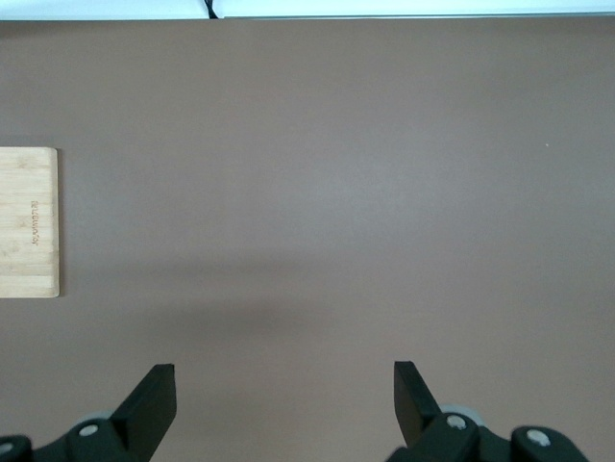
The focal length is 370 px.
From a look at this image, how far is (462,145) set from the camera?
1.940ft

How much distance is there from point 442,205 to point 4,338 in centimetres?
74.6

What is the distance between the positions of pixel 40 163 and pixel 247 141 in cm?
32.5

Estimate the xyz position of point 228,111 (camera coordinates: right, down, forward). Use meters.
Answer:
(-0.130, -0.193, 0.591)

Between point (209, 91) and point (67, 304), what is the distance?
41.6 centimetres

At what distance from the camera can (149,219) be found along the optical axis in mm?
598

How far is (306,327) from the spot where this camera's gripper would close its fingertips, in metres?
0.450

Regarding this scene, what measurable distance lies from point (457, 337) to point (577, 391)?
8.57 inches

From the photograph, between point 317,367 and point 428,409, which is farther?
point 317,367

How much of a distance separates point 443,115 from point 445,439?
57.7cm

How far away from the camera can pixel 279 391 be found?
1.994 feet

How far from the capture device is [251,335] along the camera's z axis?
60.4 centimetres

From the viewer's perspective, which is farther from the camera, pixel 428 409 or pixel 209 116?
pixel 209 116

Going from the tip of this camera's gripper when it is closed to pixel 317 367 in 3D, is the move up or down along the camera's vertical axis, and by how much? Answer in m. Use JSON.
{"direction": "down", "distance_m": 0.160}

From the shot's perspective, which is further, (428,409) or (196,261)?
(196,261)

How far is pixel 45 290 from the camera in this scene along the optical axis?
0.586m

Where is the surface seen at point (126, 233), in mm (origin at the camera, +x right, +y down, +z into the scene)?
(-297, 1, 599)

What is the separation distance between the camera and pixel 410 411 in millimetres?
125

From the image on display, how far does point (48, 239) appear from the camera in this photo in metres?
0.583

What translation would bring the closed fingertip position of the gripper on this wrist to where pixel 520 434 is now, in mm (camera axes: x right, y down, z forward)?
(67, -6, -66)

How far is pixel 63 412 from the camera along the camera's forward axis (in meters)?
0.610

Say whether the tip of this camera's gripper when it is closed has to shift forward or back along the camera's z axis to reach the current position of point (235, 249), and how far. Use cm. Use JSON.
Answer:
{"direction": "forward", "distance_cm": 43.5}

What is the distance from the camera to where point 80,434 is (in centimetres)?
10.1

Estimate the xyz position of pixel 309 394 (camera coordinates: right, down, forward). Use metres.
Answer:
(0.000, 0.265, 0.608)

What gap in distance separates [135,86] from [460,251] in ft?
1.918
